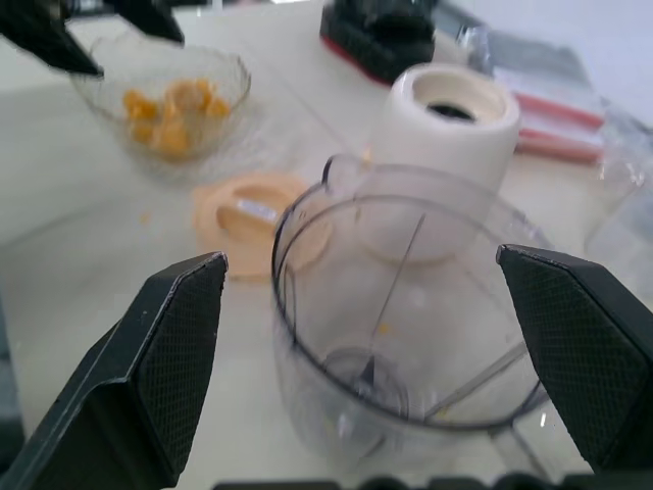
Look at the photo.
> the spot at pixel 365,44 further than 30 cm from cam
Yep.
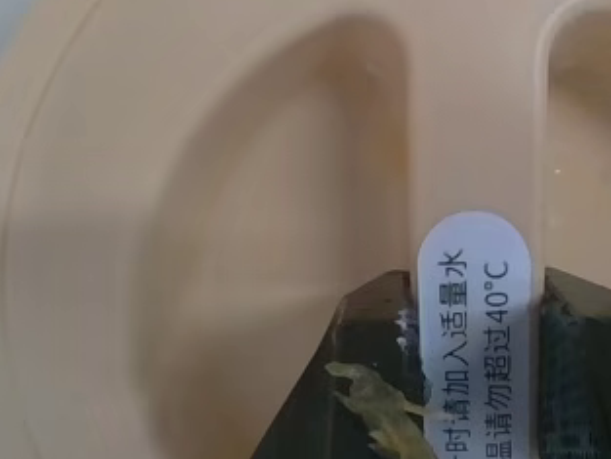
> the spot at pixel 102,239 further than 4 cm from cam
Yep.
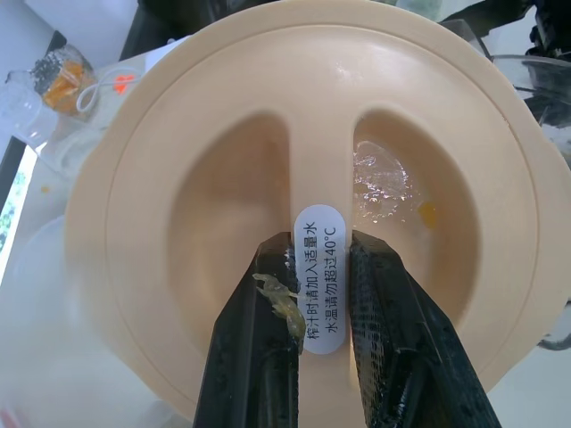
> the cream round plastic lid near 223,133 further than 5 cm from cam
Yep.
